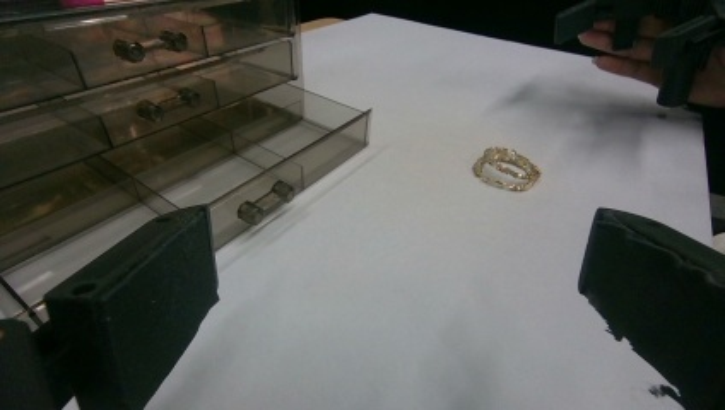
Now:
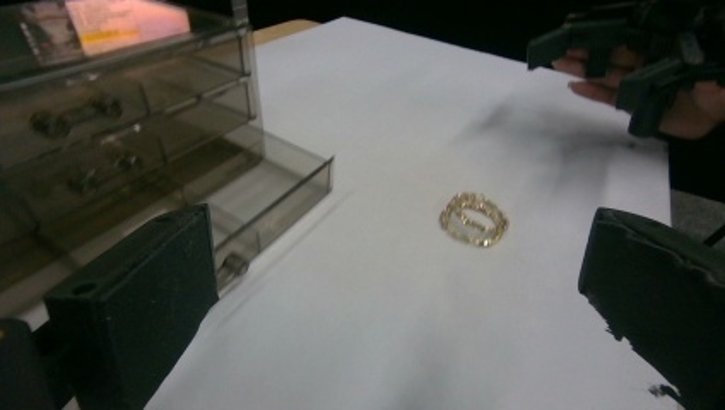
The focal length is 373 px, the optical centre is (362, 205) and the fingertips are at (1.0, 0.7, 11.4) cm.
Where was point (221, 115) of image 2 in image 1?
[265, 72]
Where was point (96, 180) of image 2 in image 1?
[161, 109]
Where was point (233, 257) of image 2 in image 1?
[281, 182]
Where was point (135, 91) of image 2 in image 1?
[198, 31]
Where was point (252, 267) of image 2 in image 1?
[296, 200]
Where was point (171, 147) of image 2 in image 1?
[223, 94]
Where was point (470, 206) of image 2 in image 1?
[503, 158]
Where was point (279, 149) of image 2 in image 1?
[318, 106]
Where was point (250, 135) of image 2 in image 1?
[291, 95]
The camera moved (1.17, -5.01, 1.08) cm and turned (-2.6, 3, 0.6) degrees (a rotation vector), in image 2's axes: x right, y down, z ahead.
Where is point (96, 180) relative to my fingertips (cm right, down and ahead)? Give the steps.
Match in image 1: (161, 109)
Lens distortion: small
Without the rotation = (161, 109) rotated by (2.6, -3, -0.6) degrees = (131, 90)
Disparity in y = 90 - 180 = -90 px
Pixels from centre = 90 - 205 = -115 px
Depth = (focal length * move down - pixels from centre * move ahead) / disparity = (373 * (-5.01) - (-115) * 1.08) / (-90) = (-1868.73 - (-124.2)) / (-90) = -1744.53 / (-90) = 19.4 cm
Right of the camera ≈ -14.0 cm
Down from the camera ≈ -1.3 cm
Offset = (right, down, depth) - fingertips = (-14.0, -1.3, 19.4) - (1.0, 0.7, 11.4) = (-15.0, -2.0, 8.0) cm
Between the fingers? no
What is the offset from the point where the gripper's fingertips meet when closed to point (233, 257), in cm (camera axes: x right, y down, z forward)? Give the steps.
Match in image 1: (281, 182)
Lens distortion: small
Without the rotation = (281, 182) rotated by (2.6, -3, -0.6) degrees = (260, 166)
Disparity in y = 166 - 257 = -91 px
Pixels from centre = 166 - 205 = -39 px
Depth = (focal length * move down - pixels from centre * move ahead) / disparity = (373 * (-5.01) - (-39) * 1.08) / (-91) = (-1868.73 - (-42.12)) / (-91) = -1826.61 / (-91) = 20.1 cm
Right of the camera = (x - centre x) * depth / focal length = (233 - 362) * 20.1 / 373 = -7.0 cm
Down from the camera = (y - centre y) * depth / focal length = (257 - 205) * 20.1 / 373 = 2.8 cm
Offset = (right, down, depth) - fingertips = (-7.0, 2.8, 20.1) - (1.0, 0.7, 11.4) = (-8.0, 2.1, 8.7) cm
Between the fingers? no
